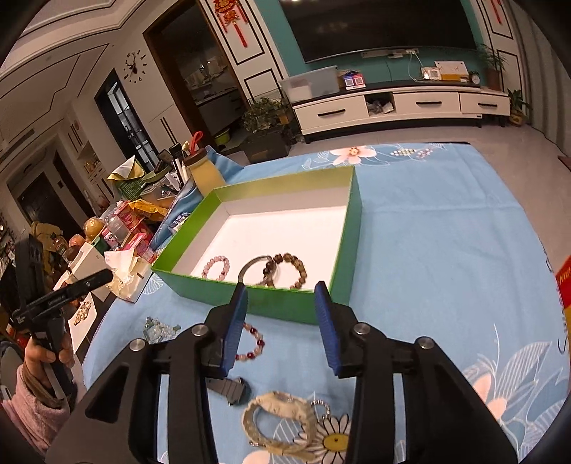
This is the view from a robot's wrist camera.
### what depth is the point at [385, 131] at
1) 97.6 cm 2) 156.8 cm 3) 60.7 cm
2) 156.8 cm

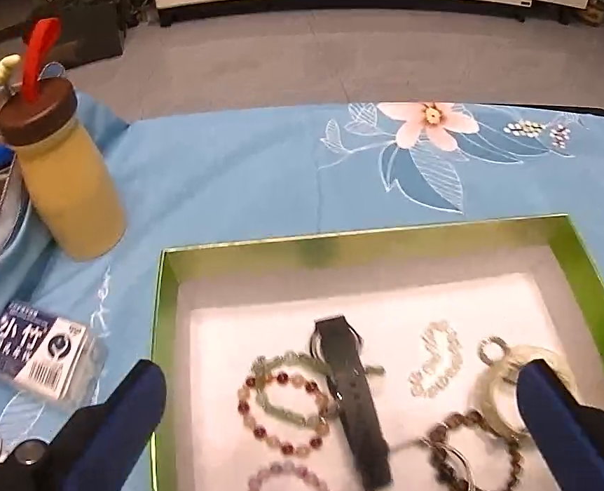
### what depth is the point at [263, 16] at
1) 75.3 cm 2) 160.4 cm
2) 160.4 cm

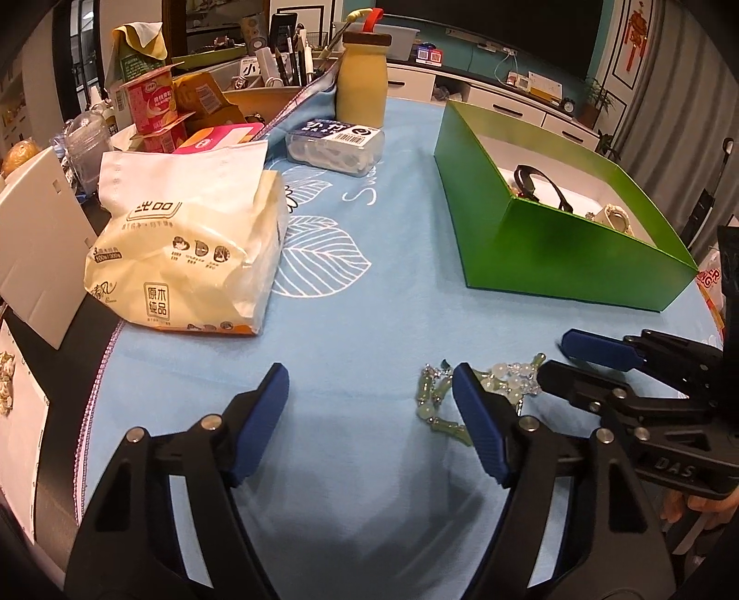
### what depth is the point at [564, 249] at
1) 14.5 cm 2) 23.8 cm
1) 14.5 cm

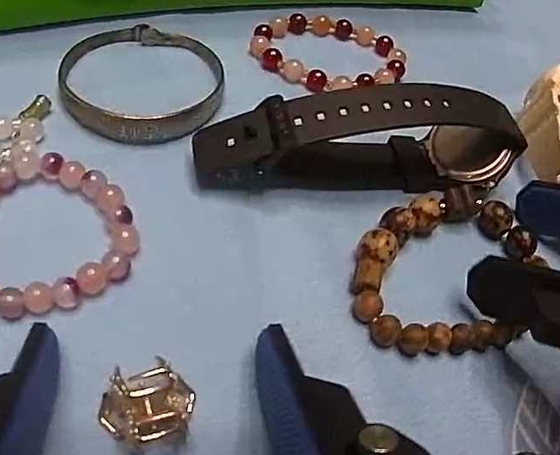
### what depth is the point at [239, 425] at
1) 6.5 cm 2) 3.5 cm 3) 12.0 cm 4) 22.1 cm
3) 12.0 cm

